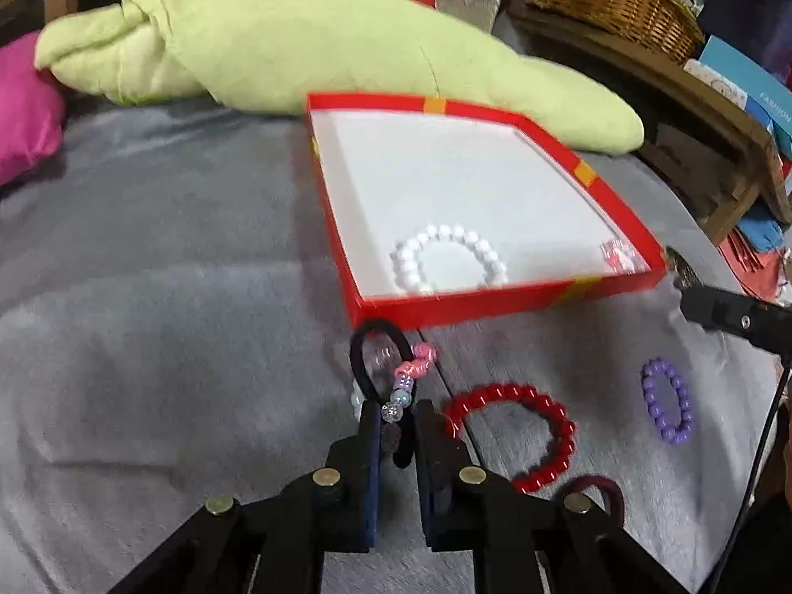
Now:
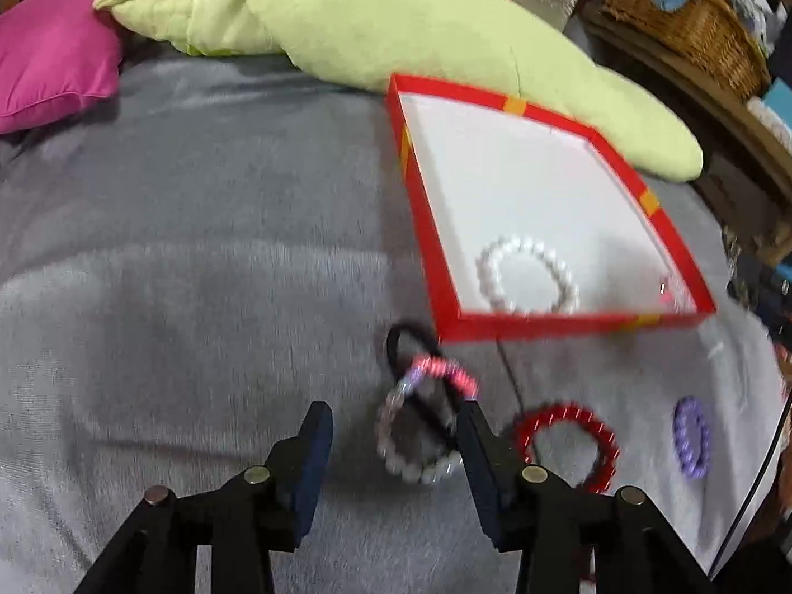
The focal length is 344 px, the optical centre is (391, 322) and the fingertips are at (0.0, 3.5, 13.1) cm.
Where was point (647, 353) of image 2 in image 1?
[596, 319]
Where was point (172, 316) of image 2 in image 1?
[109, 344]
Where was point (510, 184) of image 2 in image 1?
[429, 178]
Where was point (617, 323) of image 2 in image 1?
[549, 288]
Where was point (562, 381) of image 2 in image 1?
[496, 359]
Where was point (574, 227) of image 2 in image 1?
[502, 209]
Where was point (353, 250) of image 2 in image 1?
[267, 262]
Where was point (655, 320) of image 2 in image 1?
[596, 281]
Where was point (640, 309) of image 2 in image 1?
[578, 274]
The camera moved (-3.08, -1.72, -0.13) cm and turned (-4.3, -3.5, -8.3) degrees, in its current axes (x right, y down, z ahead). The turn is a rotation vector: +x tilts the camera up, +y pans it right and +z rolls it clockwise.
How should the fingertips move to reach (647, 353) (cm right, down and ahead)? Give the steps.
Match in image 1: (596, 319)
Lens distortion: too large to triangulate
Depth by eye ~ 19.1 cm
Right of the camera ~ 18.0 cm
Down from the camera ~ 2.2 cm
Offset = (right, down, depth) - fingertips = (18.0, 2.2, 19.1) - (0.0, 3.5, 13.1) = (18.0, -1.3, 6.0) cm
Would closing now pinch that exact spot? no
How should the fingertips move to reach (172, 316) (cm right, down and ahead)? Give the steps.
Match in image 1: (109, 344)
Lens distortion: too large to triangulate
Depth by eye ~ 14.2 cm
Right of the camera ~ -10.6 cm
Down from the camera ~ -0.3 cm
Offset = (right, down, depth) - fingertips = (-10.6, -0.3, 14.2) - (0.0, 3.5, 13.1) = (-10.6, -3.8, 1.1) cm
Would closing now pinch that exact spot? no
